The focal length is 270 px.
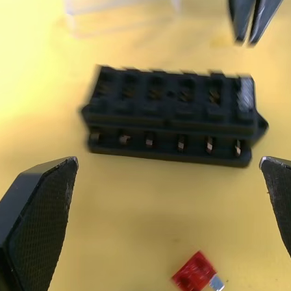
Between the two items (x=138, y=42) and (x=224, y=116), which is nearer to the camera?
(x=224, y=116)

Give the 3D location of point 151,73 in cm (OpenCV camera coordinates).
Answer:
(0.3, -4.2, 15.7)

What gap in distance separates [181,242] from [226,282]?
28mm

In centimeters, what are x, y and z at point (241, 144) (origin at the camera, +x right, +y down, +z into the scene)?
(5.4, 0.0, 15.3)

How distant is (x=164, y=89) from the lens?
154mm

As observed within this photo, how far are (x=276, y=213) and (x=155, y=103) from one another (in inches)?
3.26

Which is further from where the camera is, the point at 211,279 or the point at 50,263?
the point at 211,279

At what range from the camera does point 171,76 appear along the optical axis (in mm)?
156

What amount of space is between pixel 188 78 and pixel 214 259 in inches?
3.85

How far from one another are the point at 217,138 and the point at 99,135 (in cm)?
6.9

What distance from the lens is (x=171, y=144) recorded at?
15.8 centimetres

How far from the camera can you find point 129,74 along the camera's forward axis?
0.158 m

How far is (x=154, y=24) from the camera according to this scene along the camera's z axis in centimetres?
22.3

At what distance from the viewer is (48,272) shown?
0.074 meters

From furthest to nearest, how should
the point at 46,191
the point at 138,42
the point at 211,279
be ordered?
the point at 138,42
the point at 211,279
the point at 46,191

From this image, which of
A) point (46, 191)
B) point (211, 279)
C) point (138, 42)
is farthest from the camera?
point (138, 42)

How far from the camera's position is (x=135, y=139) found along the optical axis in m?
0.161

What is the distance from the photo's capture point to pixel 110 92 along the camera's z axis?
0.512 feet

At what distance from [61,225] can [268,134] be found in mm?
141

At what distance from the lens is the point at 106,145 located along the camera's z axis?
0.528ft

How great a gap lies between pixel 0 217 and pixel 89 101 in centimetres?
9.9

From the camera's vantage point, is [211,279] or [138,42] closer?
[211,279]

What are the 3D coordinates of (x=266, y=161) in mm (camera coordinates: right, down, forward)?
(44, 6, 97)
